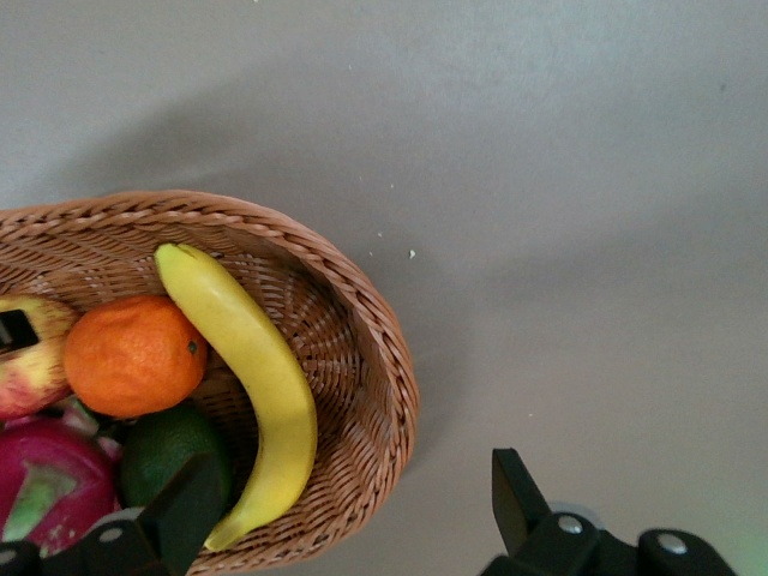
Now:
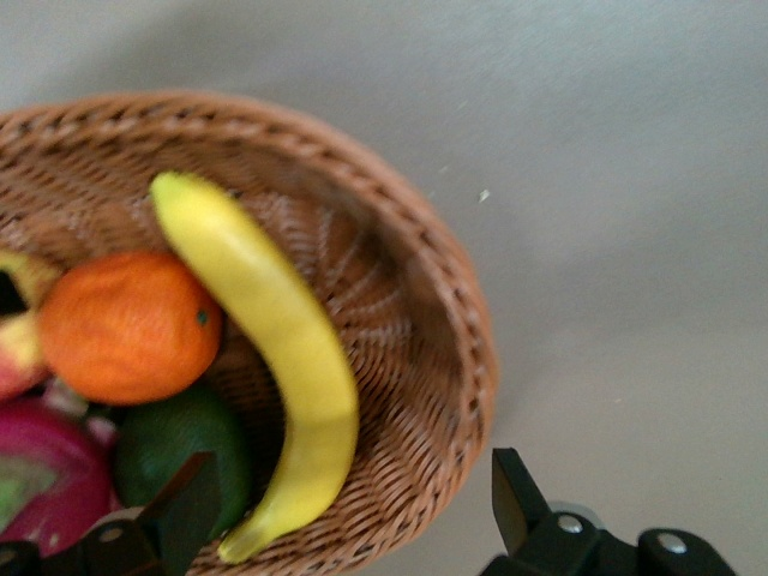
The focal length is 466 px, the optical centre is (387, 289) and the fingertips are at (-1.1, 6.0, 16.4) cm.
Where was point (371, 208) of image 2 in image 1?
[320, 272]
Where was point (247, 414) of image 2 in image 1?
[228, 431]
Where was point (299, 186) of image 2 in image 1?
[268, 251]
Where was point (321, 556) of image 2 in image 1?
[286, 545]
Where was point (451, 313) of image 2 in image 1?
[380, 350]
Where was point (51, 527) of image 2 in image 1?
[69, 524]
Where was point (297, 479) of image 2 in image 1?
[267, 481]
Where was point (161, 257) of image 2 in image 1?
[161, 300]
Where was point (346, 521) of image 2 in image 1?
[307, 516]
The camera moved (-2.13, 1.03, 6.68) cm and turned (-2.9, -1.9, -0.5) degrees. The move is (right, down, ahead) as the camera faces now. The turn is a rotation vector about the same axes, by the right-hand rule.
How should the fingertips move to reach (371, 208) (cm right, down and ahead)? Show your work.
Match in image 1: (320, 272)
Lens distortion: small
Corrected for the turn = (320, 272) rotated by (2.9, 1.9, 0.5) degrees = (336, 248)
Shift in y = 248 − 208 = 40 px
Pixels from centre = 248 − 289 = -41 px
Depth = (focal length × move down − pixels from centre × move ahead) / shift = (466 × 1.03 − (-41) × 6.68) / 40 = (479.98 − (-273.88)) / 40 = 753.86 / 40 = 18.8 cm
Right of the camera = (x − centre x) × depth / focal length = (371 − 387) × 18.8 / 466 = -0.6 cm
Down from the camera = (y − centre y) × depth / focal length = (208 − 289) × 18.8 / 466 = -3.3 cm
From the fingertips = (right, down, depth) − fingertips = (-0.6, -3.3, 18.8) − (-1.1, 6.0, 16.4) = (0.5, -9.3, 2.4) cm
Would closing now pinch that exact spot? no
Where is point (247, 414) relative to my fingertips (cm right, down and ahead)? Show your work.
Match in image 1: (228, 431)
Lens distortion: small
Corrected for the turn = (228, 431) rotated by (2.9, 1.9, 0.5) degrees = (246, 403)
Shift in y = 403 − 414 = -11 px
Pixels from centre = 403 − 289 = 114 px
Depth = (focal length × move down − pixels from centre × move ahead) / shift = (466 × 1.03 − 114 × 6.68) / (-11) = (479.98 − 761.52) / (-11) = -281.54 / (-11) = 25.6 cm
Right of the camera = (x − centre x) × depth / focal length = (247 − 387) × 25.6 / 466 = -7.7 cm
Down from the camera = (y − centre y) × depth / focal length = (414 − 289) × 25.6 / 466 = 6.9 cm
From the fingertips = (right, down, depth) − fingertips = (-7.7, 6.9, 25.6) − (-1.1, 6.0, 16.4) = (-6.6, 0.9, 9.2) cm
Would closing now pinch that exact spot? no
